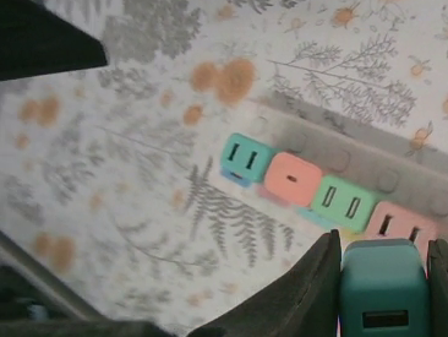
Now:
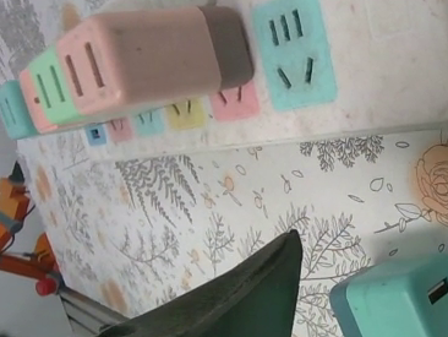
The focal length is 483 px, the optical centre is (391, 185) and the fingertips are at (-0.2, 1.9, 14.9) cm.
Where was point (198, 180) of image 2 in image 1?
[289, 250]
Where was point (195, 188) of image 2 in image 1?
[279, 251]
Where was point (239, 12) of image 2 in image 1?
out of view
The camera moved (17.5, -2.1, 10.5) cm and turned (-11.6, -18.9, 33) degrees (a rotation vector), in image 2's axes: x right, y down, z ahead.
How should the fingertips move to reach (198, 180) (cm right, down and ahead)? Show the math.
Match in image 1: (289, 250)
Lens distortion: small
Corrected for the turn = (289, 250) rotated by (11.6, 18.9, -33) degrees = (466, 156)
Disparity in x = 466 − 198 = 268 px
Pixels from centre = 466 − 391 = 75 px
Depth = (focal length × move right − pixels from centre × move ahead) / disparity = (483 × 17.5 − 75 × 10.5) / 268 = (8452.5 − 787.5) / 268 = 7665 / 268 = 28.6 cm
Right of the camera = (x − centre x) × depth / focal length = (198 − 391) × 28.6 / 483 = -11.4 cm
Down from the camera = (y − centre y) × depth / focal length = (180 − 185) × 28.6 / 483 = -0.3 cm
Offset = (right, down, depth) − fingertips = (-11.4, -0.3, 28.6) − (-0.2, 1.9, 14.9) = (-11.2, -2.2, 13.7) cm
Is that point where the fingertips would close? no
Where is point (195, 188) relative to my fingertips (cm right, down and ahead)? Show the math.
Match in image 1: (279, 251)
Lens distortion: small
Corrected for the turn = (279, 251) rotated by (11.6, 18.9, -33) degrees = (458, 161)
Disparity in x = 458 − 195 = 263 px
Pixels from centre = 458 − 391 = 67 px
Depth = (focal length × move right − pixels from centre × move ahead) / disparity = (483 × 17.5 − 67 × 10.5) / 263 = (8452.5 − 703.5) / 263 = 7749 / 263 = 29.5 cm
Right of the camera = (x − centre x) × depth / focal length = (195 − 391) × 29.5 / 483 = -12.0 cm
Down from the camera = (y − centre y) × depth / focal length = (188 − 185) × 29.5 / 483 = 0.2 cm
Offset = (right, down, depth) − fingertips = (-12.0, 0.2, 29.5) − (-0.2, 1.9, 14.9) = (-11.8, -1.7, 14.6) cm
Is that point where the fingertips would close? no
